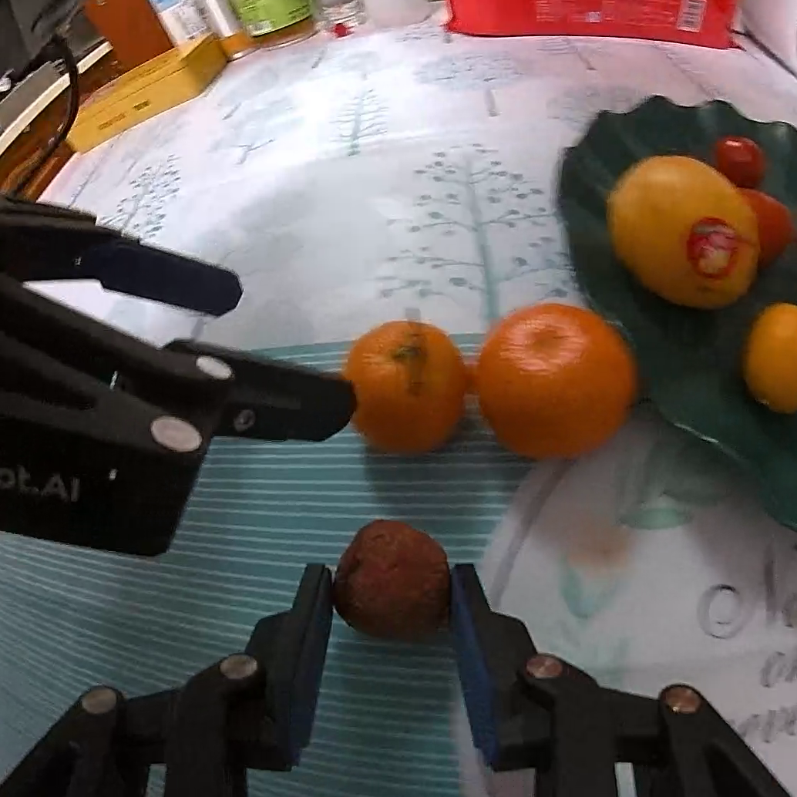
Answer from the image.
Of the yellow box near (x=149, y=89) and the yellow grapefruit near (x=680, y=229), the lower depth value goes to the yellow grapefruit.
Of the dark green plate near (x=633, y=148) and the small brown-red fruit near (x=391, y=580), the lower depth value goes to the small brown-red fruit.
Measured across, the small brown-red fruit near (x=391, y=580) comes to 3 centimeters.
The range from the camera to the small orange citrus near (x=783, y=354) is 10 centimeters.
